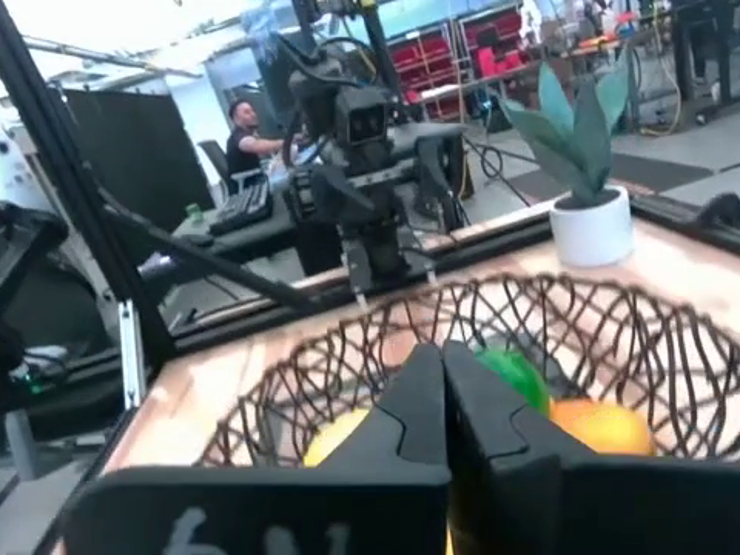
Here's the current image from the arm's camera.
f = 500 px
How far is the spot at column 315, row 528 from where the picture was taken? Answer in a sentence. -> The spot at column 315, row 528 sits about 4cm away.
distance from camera to the spot at column 441, row 161? Answer in a sentence. -> Its depth is about 55cm.
How far into the scene is the spot at column 427, row 33, counting from the camera? Tell me briefly. -> 430cm, roughly.
From the camera, how far is the spot at column 48, row 45? Answer in a sentence. -> It's about 407cm away.
